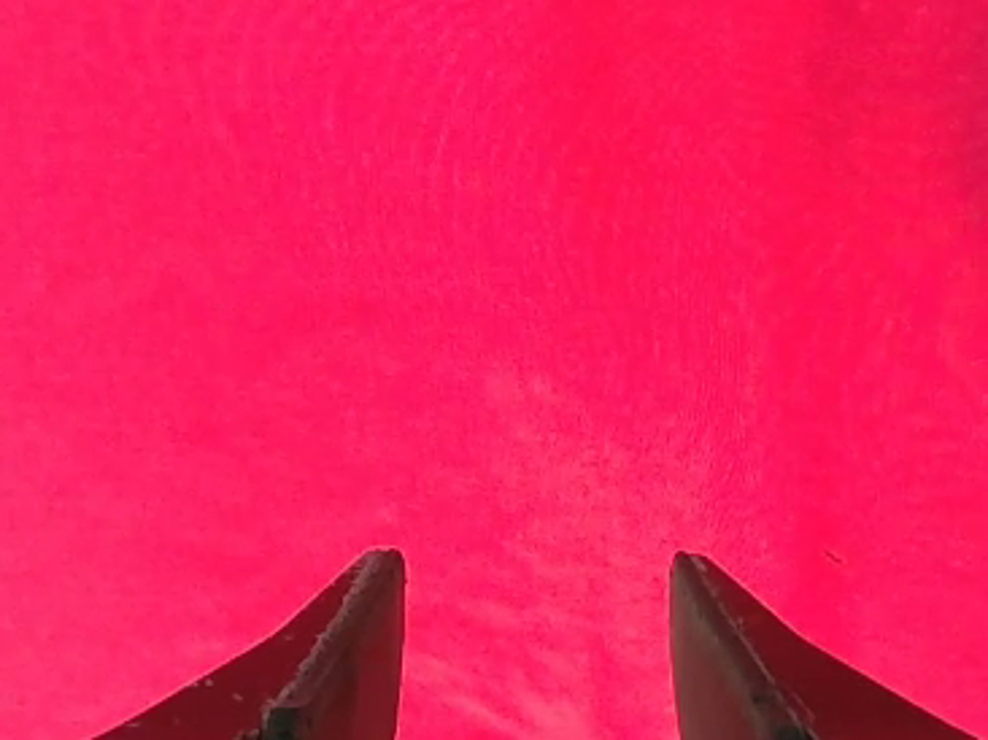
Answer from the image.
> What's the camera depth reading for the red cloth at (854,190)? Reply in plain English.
The depth of the red cloth is 0.198 m.
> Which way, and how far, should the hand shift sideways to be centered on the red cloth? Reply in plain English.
Compared with the fingertips, the red cloth sits off to the side by 0.060 m to the right.
